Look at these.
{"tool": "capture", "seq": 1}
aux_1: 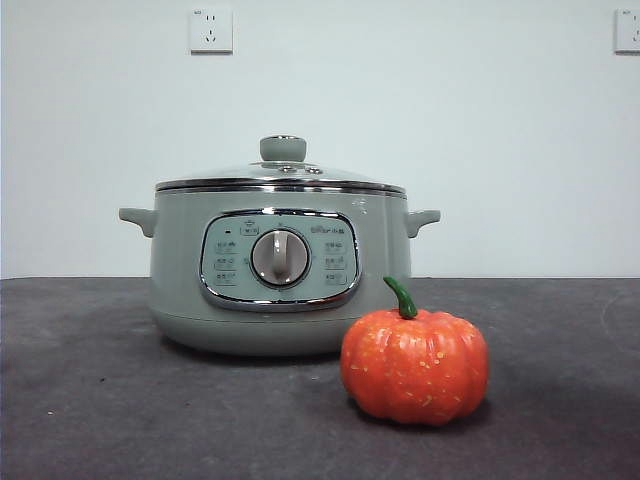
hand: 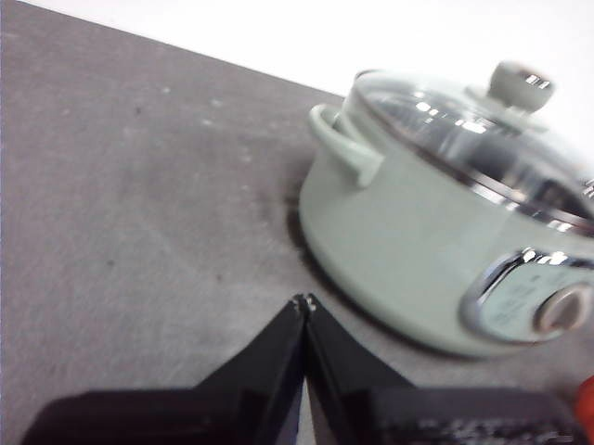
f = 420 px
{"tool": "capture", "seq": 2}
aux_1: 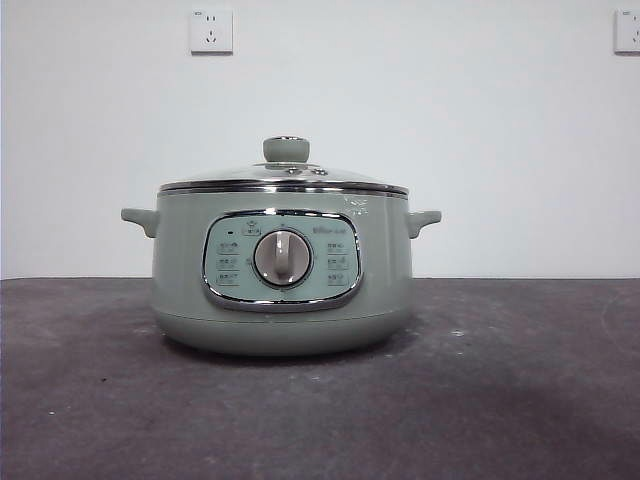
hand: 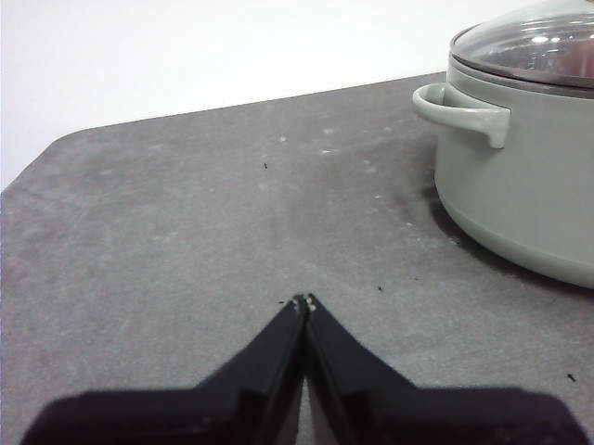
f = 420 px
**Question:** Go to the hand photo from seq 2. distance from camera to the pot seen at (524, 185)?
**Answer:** 25.8 cm

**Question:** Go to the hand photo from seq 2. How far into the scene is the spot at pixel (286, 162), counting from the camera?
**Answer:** 52.0 cm

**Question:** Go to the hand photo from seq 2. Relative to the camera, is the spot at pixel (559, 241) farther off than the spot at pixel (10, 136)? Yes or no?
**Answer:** No

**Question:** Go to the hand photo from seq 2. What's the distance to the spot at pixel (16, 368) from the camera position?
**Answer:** 28.9 cm

